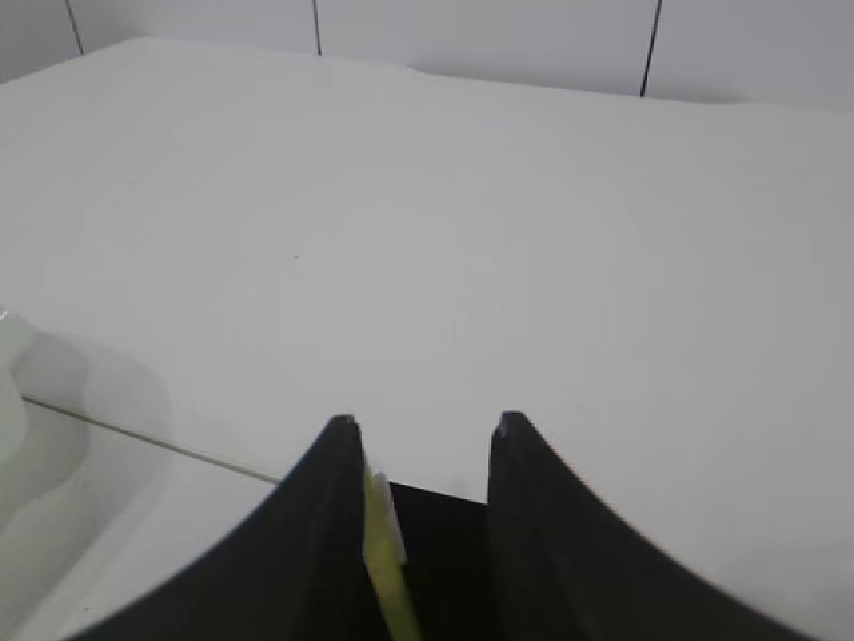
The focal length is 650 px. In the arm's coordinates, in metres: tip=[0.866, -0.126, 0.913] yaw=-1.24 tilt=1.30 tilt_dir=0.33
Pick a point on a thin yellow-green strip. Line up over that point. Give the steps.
Thin yellow-green strip: pixel (387, 548)
Spot straight below the gripper: (421, 625)
Gap right in the picture ≈ -0.008 m
Gap up in the picture ≈ 0.010 m
Picture right, in the arm's axes = (cos(yaw), sin(yaw)) = (cos(-1.24), sin(-1.24)) = (0.325, -0.946)
Picture up, in the arm's axes = (-sin(yaw), cos(yaw)) = (0.946, 0.325)
Move = gap right * picture right + gap up * picture up = -0.008 * (0.325, -0.946) + 0.010 * (0.946, 0.325) = (0.007, 0.011) m
Target = tip + move = (0.866, -0.126) + (0.007, 0.011) = (0.873, -0.115) m
Distance to move = sqrt(0.007^2 + 0.011^2) = 0.013 m
Lined up already (within 0.02 m)? 0.013 < 0.02, so yes
